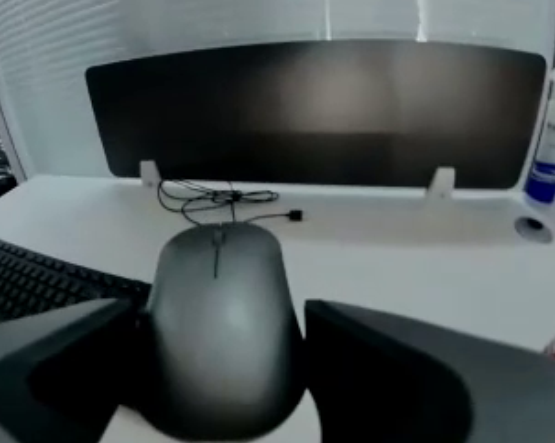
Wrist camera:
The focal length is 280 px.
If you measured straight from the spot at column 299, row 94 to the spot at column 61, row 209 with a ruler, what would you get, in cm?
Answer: About 49.7 cm
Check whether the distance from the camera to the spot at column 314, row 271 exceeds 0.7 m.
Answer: No
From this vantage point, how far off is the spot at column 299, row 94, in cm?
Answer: About 39.4 cm
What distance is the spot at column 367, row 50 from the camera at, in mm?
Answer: About 348 mm
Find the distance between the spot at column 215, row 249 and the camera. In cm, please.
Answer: About 11.2 cm
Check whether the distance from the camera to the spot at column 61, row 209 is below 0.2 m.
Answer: No
